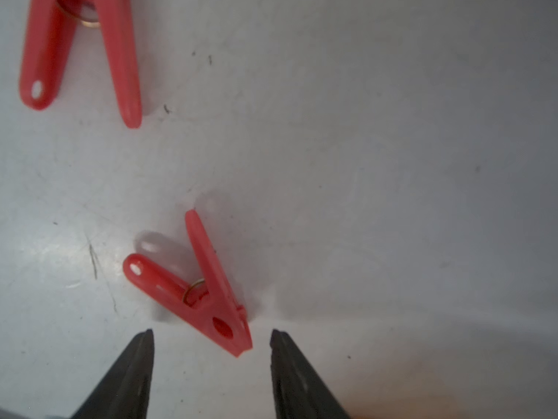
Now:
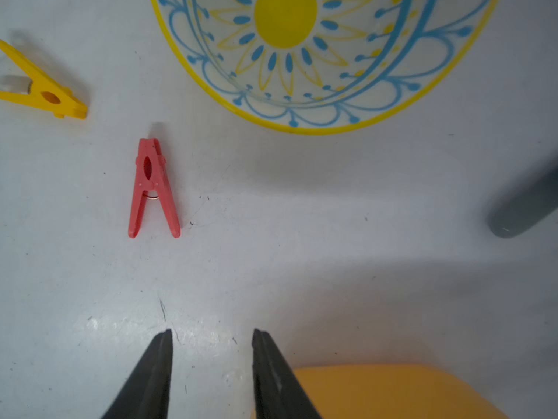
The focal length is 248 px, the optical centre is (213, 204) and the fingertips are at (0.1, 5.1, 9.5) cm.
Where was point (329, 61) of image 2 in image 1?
out of view
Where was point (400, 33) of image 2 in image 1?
out of view
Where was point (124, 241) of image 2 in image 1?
[22, 117]
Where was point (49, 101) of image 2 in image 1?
out of view
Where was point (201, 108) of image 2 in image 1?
out of view
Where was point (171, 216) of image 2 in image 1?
[127, 79]
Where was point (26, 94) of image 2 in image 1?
out of view
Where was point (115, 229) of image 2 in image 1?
[3, 87]
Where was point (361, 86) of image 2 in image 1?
out of view
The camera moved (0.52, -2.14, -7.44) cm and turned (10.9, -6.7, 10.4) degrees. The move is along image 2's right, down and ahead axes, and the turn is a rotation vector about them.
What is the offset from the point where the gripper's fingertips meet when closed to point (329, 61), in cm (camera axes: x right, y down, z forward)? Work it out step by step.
Match in image 1: out of view, so can't triangulate
Depth ≈ 12.9 cm
Right of the camera ≈ 6.1 cm
Down from the camera ≈ -7.0 cm
From the fingertips = (right, down, depth) − fingertips = (6.1, -7.0, 12.9) − (0.1, 5.1, 9.5) = (6.0, -12.1, 3.4) cm
Between the fingers? no
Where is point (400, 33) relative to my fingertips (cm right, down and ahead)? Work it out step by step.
Match in image 1: out of view, so can't triangulate
Depth ≈ 10.6 cm
Right of the camera ≈ 8.1 cm
Down from the camera ≈ -6.8 cm
From the fingertips = (right, down, depth) − fingertips = (8.1, -6.8, 10.6) − (0.1, 5.1, 9.5) = (8.0, -11.9, 1.1) cm
Between the fingers? no
